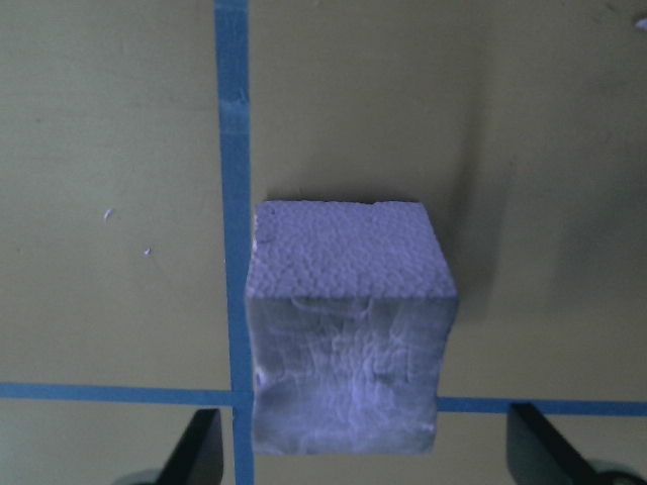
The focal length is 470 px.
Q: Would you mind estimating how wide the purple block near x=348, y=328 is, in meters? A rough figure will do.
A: 0.06 m
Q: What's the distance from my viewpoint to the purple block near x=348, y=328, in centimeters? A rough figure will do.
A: It's roughly 13 cm from the lens.
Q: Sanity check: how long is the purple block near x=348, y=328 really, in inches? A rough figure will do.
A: 3 in end to end.
